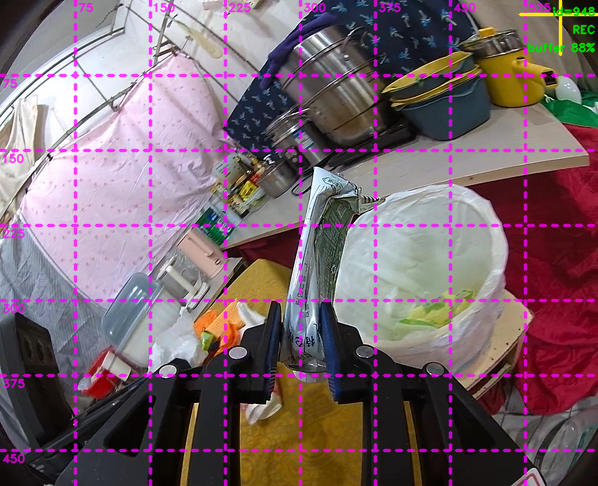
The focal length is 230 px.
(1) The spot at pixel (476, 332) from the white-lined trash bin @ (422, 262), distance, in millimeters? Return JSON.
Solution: {"result_mm": 234}
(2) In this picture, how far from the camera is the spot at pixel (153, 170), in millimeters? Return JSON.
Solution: {"result_mm": 1031}
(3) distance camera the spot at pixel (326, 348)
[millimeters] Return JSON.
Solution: {"result_mm": 87}
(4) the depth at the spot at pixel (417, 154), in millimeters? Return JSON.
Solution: {"result_mm": 404}
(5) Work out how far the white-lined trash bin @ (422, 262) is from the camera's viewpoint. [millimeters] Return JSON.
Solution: {"result_mm": 391}
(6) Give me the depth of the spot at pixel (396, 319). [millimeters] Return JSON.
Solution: {"result_mm": 368}
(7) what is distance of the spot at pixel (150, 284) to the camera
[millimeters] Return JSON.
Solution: {"result_mm": 884}
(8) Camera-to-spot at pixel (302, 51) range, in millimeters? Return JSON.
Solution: {"result_mm": 394}
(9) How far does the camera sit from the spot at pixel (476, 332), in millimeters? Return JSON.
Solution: {"result_mm": 170}
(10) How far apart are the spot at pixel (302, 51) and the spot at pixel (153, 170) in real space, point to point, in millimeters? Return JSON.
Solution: {"result_mm": 1031}
